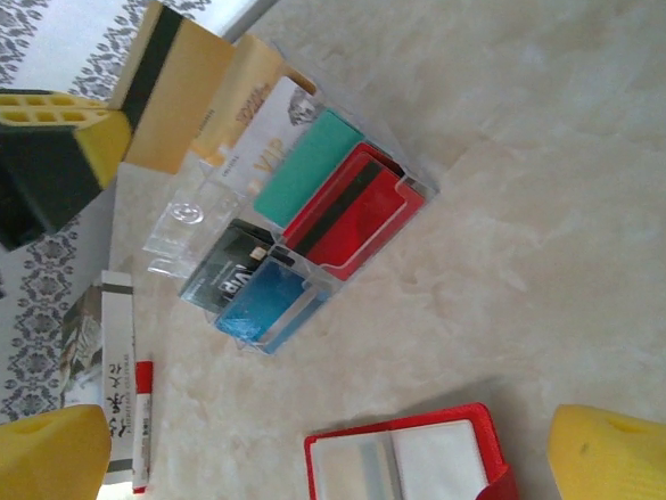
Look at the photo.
Give the depth of point (188, 85) relative to the camera.
[a] 39.0 centimetres [b] 25.2 centimetres

b

Hey, which is nearer the camera, the red card located at (356, 215) or the tan card located at (178, 85)?
[a] the tan card [b] the red card

a

Work out how far the teal card located at (304, 167) is from the camera's viewpoint.
[a] 60.9 centimetres [b] 29.0 centimetres

b

Let me know the depth of the blue card located at (257, 305).
[a] 66.1 centimetres [b] 34.1 centimetres

b

quick check: point (635, 129) or point (67, 63) closer to cam?
[a] point (635, 129) [b] point (67, 63)

a

Okay, point (129, 473) versus point (372, 316): which one's closer to the camera?
[a] point (129, 473) [b] point (372, 316)

b

camera to point (426, 358) distance pls
[a] 38.9 centimetres [b] 27.3 centimetres [c] 55.2 centimetres

b

Report the depth value at point (91, 330).
[a] 116.8 centimetres [b] 59.2 centimetres [c] 230.1 centimetres

b

